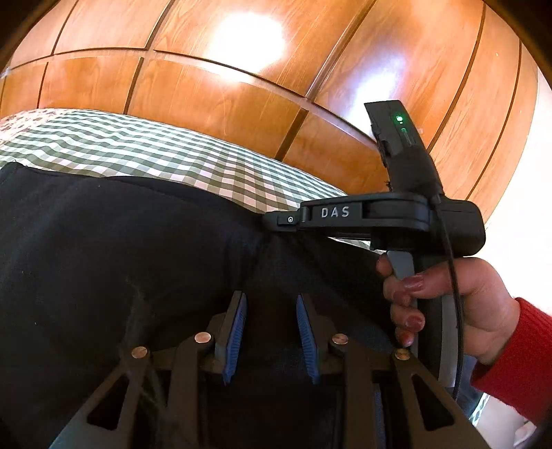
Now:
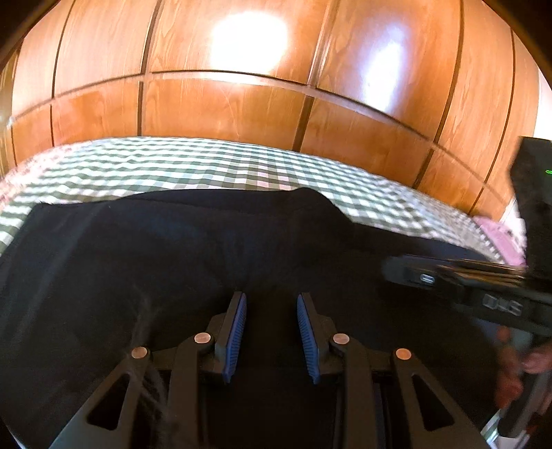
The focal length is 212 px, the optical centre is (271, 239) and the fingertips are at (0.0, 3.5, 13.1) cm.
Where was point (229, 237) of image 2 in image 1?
[224, 237]
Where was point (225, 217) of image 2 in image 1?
[221, 218]
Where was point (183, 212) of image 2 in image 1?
[176, 205]
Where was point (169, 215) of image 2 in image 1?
[161, 206]
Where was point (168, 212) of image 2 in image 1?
[160, 202]
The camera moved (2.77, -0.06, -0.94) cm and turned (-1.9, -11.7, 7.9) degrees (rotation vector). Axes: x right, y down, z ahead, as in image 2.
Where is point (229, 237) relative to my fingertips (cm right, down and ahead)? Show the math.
Same point in image 1: (224, 237)
Lens distortion: small
Corrected for the turn = (224, 237) rotated by (1.9, 11.7, -7.9) degrees = (268, 233)
Disparity in x = 268 − 229 = 39 px
Pixels from centre = 268 − 271 = -3 px
Depth = (focal length × move right − pixels from centre × move ahead) / disparity = (212 × 2.77 − (-3) × (-0.94)) / 39 = (587.24 − 2.82) / 39 = 584.42 / 39 = 15.0 cm
Right of the camera = (x − centre x) × depth / focal length = (229 − 271) × 15.0 / 212 = -3.0 cm
Down from the camera = (y − centre y) × depth / focal length = (237 − 239) × 15.0 / 212 = -0.1 cm
Offset = (right, down, depth) − fingertips = (-3.0, -0.1, 15.0) − (0.0, 3.5, 13.1) = (-3.0, -3.6, 1.9) cm
Would the fingertips close on that exact spot? no
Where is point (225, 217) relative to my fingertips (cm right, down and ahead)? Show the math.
Same point in image 1: (221, 218)
Lens distortion: small
Corrected for the turn = (221, 218) rotated by (1.9, 11.7, -7.9) degrees = (262, 216)
Disparity in x = 262 − 225 = 37 px
Pixels from centre = 262 − 271 = -9 px
Depth = (focal length × move right − pixels from centre × move ahead) / disparity = (212 × 2.77 − (-9) × (-0.94)) / 37 = (587.24 − 8.46) / 37 = 578.78 / 37 = 15.6 cm
Right of the camera = (x − centre x) × depth / focal length = (225 − 271) × 15.6 / 212 = -3.4 cm
Down from the camera = (y − centre y) × depth / focal length = (217 − 239) × 15.6 / 212 = -1.6 cm
Offset = (right, down, depth) − fingertips = (-3.4, -1.6, 15.6) − (0.0, 3.5, 13.1) = (-3.4, -5.1, 2.5) cm
Would the fingertips close on that exact spot? no
